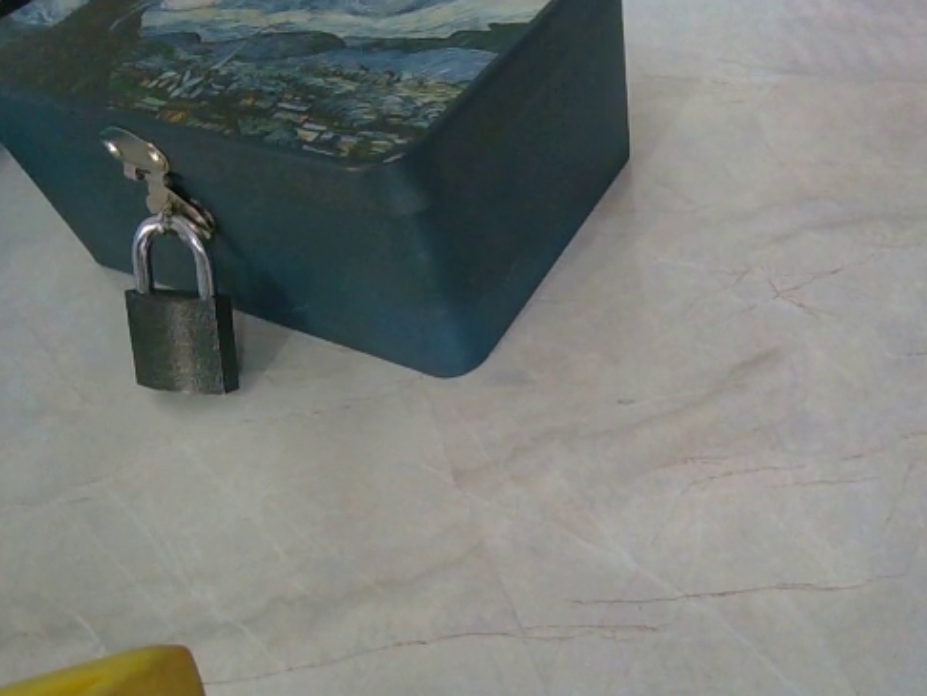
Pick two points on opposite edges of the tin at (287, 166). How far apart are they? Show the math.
Physical size ≈ 19.2 cm
Opposite edges: (21, 166), (622, 166)
Apparent size = 622 - 21 = 601 px
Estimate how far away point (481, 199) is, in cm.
18.8
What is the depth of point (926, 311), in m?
0.211
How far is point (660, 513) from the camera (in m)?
0.181
